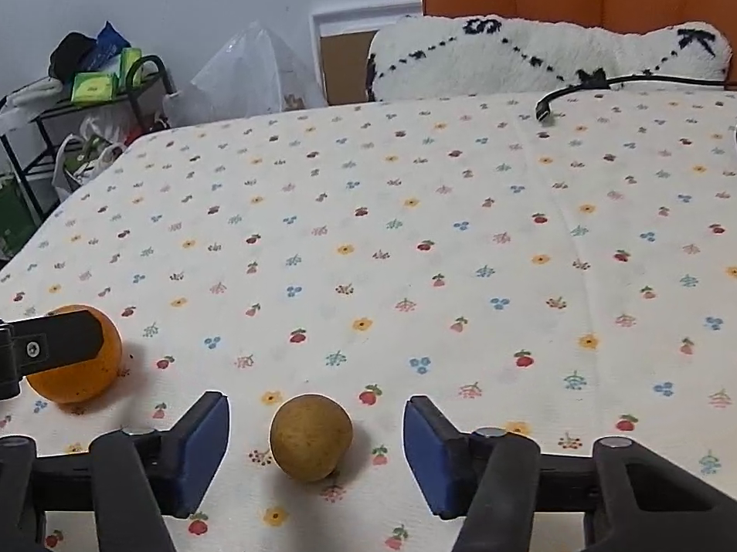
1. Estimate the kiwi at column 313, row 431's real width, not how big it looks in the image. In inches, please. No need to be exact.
1 in
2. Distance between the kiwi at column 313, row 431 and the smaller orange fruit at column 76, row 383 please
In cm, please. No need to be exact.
10 cm
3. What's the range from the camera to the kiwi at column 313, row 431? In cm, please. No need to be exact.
17 cm
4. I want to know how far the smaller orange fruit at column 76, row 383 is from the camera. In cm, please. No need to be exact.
21 cm
